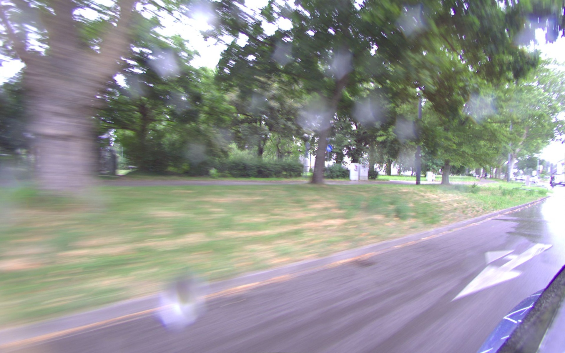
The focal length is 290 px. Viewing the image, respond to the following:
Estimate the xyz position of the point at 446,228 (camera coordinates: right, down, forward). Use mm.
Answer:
(4739, 1495, 8262)

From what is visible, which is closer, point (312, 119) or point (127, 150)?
point (127, 150)

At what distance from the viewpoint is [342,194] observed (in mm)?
10699

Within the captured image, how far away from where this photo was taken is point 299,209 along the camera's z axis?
26.3ft

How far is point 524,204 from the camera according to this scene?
47.6 feet

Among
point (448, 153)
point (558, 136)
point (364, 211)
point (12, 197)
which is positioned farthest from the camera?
point (558, 136)

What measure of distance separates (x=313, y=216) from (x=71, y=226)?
16.6 feet

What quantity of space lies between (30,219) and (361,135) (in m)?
26.4

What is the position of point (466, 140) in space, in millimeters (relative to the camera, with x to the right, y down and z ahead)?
(11997, -2005, 18659)

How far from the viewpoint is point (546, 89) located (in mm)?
37056

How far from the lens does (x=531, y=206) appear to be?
14.2 metres

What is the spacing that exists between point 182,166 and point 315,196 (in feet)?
41.3

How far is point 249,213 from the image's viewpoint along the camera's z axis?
23.5 ft

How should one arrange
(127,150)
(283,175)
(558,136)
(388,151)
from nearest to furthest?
(127,150) → (283,175) → (388,151) → (558,136)

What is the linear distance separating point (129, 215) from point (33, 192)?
1568 mm

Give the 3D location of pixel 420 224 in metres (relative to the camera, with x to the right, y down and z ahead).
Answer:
(3.91, 1.36, 8.07)

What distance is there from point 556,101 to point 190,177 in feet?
158

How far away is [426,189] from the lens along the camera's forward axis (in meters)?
15.6

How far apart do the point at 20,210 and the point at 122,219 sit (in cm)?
159

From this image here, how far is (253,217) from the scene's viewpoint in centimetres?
674

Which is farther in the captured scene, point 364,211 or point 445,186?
point 445,186

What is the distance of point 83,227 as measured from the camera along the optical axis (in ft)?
16.0

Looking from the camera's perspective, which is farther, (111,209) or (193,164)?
(193,164)
